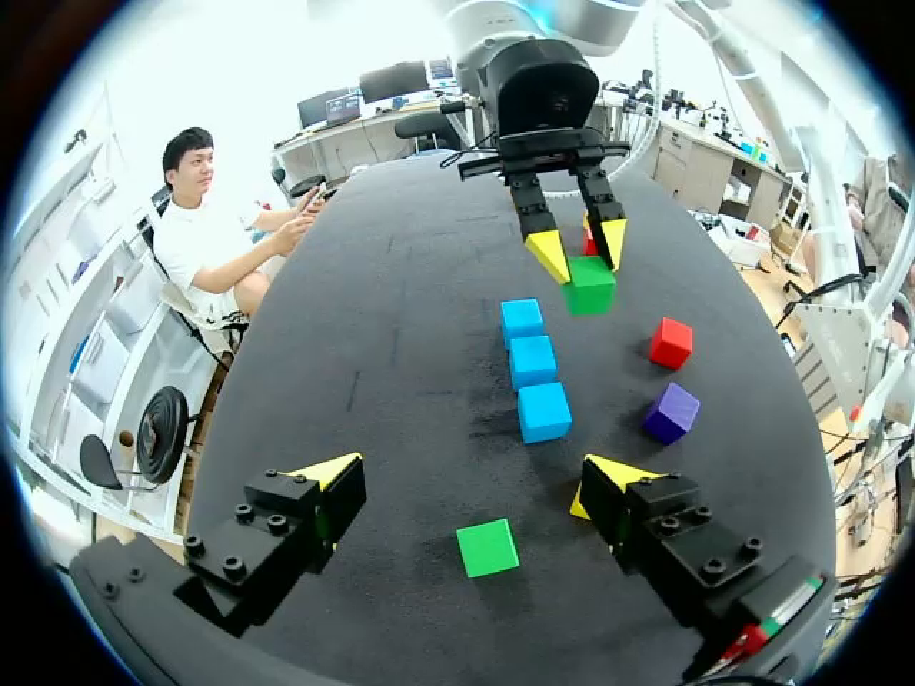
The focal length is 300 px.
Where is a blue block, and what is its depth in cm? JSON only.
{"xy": [545, 415], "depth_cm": 18.7}
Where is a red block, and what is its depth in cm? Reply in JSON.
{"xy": [672, 343], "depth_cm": 20.9}
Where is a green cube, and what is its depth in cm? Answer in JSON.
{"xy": [488, 543], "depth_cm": 14.3}
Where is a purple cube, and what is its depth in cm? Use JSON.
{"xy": [672, 415], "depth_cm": 17.3}
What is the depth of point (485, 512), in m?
0.179
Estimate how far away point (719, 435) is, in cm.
18.3
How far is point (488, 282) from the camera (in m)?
0.311
